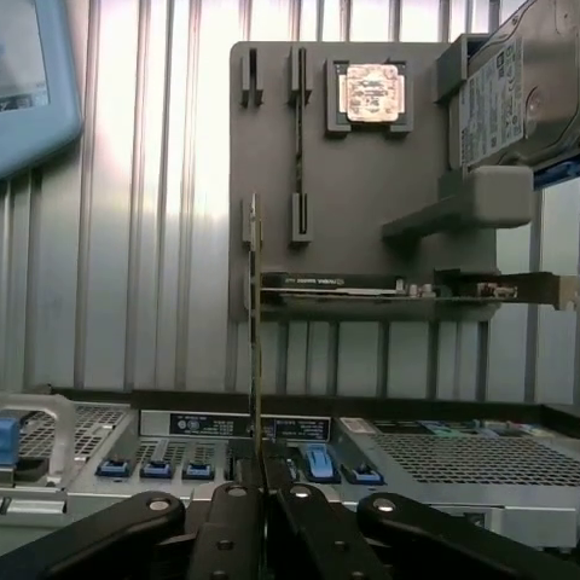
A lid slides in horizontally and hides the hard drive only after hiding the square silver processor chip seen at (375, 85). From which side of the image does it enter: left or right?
left
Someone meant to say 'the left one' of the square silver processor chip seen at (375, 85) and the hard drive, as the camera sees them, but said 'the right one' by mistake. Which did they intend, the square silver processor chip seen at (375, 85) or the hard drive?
the square silver processor chip
